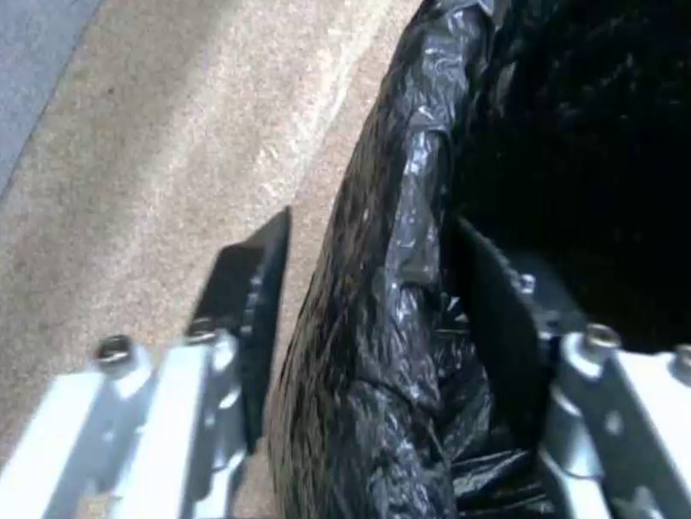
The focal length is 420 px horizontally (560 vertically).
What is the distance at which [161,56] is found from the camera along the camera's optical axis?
381mm

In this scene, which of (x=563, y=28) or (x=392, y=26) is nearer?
(x=563, y=28)

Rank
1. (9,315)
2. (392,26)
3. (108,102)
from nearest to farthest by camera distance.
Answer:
(9,315), (108,102), (392,26)

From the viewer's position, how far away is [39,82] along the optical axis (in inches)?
13.22

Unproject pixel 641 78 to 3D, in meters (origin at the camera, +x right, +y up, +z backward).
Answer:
(0.124, 0.057, -0.175)

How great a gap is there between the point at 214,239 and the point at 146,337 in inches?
3.09

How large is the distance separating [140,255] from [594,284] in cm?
32.2

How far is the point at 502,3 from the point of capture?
0.122 m

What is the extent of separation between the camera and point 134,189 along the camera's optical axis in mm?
351

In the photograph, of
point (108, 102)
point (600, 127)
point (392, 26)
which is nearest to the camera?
point (600, 127)

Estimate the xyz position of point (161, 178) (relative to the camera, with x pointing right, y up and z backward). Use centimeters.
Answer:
(-15.7, 5.2, -35.6)

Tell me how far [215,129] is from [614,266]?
312 millimetres

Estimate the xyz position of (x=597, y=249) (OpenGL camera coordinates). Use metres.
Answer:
(0.138, 0.004, -0.231)

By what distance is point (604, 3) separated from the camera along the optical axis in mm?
156

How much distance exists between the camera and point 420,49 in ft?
0.359

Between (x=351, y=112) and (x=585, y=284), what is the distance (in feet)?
0.773

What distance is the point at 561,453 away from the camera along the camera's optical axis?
8.2 centimetres

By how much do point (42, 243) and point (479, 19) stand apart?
0.354m

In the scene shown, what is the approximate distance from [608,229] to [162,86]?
0.356 meters

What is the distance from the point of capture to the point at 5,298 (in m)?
0.317

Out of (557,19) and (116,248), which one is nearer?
(557,19)

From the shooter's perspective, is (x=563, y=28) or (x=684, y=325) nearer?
(x=563, y=28)

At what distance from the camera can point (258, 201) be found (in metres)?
0.364
